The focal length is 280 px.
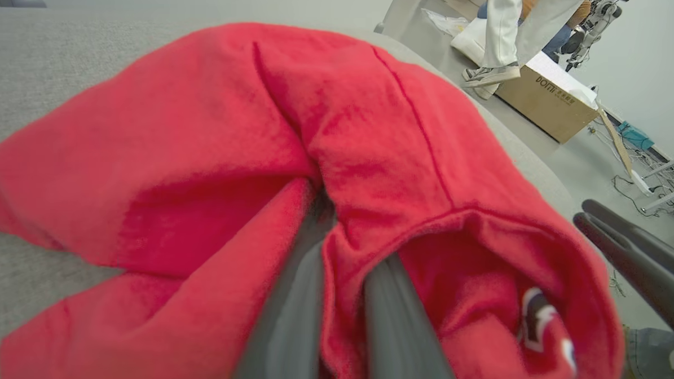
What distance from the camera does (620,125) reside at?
104.78 inches

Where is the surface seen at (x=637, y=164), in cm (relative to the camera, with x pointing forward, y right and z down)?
(211.3, 242.2, -19.3)

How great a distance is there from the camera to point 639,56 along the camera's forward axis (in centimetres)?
243.8

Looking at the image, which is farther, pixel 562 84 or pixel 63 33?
pixel 562 84

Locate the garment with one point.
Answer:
(227,140)

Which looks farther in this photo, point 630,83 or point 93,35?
point 630,83

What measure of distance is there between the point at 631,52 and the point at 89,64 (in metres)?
4.009

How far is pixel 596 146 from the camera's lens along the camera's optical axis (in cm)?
191.7

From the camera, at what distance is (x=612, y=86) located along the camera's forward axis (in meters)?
2.672

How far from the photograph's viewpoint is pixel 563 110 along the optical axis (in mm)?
1555

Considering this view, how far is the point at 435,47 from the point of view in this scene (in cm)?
201.0

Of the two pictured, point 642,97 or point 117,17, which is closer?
point 117,17

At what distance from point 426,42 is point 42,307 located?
2.359 m

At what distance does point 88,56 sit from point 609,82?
4.021 metres

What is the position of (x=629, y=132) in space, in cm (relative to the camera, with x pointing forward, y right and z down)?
(258.4, 289.5, -55.6)

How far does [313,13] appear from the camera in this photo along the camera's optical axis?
2.563 ft

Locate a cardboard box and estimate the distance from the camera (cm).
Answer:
(547,100), 157.5 cm

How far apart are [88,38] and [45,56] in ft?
0.126

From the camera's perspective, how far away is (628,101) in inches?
103.58
